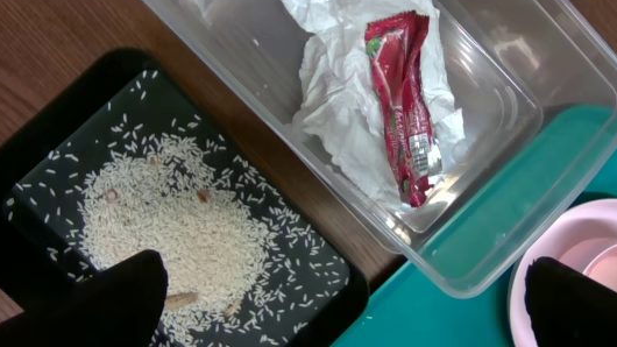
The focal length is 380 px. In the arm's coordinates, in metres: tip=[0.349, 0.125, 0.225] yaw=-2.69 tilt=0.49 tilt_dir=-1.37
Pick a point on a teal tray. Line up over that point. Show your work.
Teal tray: pixel (412, 317)
Spot straight below the gripper: (312, 182)
Offset right in the picture ≈ 0.088 m
Offset up in the picture ≈ -0.119 m
Picture right, in the arm's axes = (cos(yaw), sin(yaw)) = (cos(-2.69), sin(-2.69)) = (-0.900, -0.436)
Picture up, in the arm's axes = (-sin(yaw), cos(yaw)) = (0.436, -0.900)
Move = offset right × picture right + offset up × picture up = 0.088 × (-0.900, -0.436) + (-0.119) × (0.436, -0.900) = (-0.131, 0.069) m
Target = tip + move = (0.349, 0.125) + (-0.131, 0.069) = (0.218, 0.194) m
Length of the move = √((-0.131)² + 0.069²) = 0.148 m
Lined up to begin with (within 0.02 m)? 0.148 ≥ 0.02, so no
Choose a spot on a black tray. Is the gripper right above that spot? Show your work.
Black tray: pixel (69, 129)
Spot straight below the gripper: (312, 182)
Offset right in the picture ≈ -0.194 m
Offset up in the picture ≈ 0.043 m
Picture right, in the arm's axes = (cos(yaw), sin(yaw)) = (cos(-2.69), sin(-2.69)) = (-0.900, -0.436)
Picture up, in the arm's axes = (-sin(yaw), cos(yaw)) = (0.436, -0.900)
Move = offset right × picture right + offset up × picture up = -0.194 × (-0.900, -0.436) + 0.043 × (0.436, -0.900) = (0.193, 0.046) m
Target = tip + move = (0.349, 0.125) + (0.193, 0.046) = (0.542, 0.171) m
Length of the move = √(0.193² + 0.046²) = 0.198 m
Lined up (within 0.02 m)? 0.198 ≥ 0.02, so no
